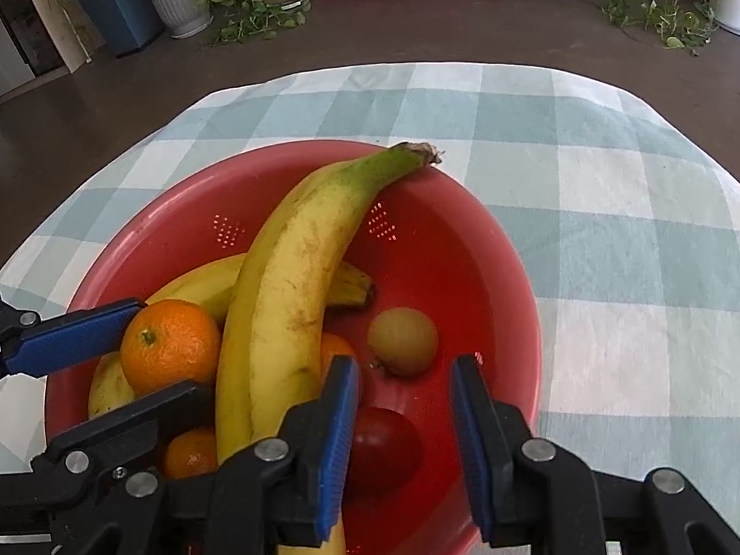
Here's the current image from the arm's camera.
- gripper opening for the small brownish-green fruit @ (404, 341): 2.7 cm
- the small brownish-green fruit @ (404, 341)-the dark red fruit @ (382, 448) closer to camera: the dark red fruit
- the bench @ (686, 262) z-depth: 18.2 cm
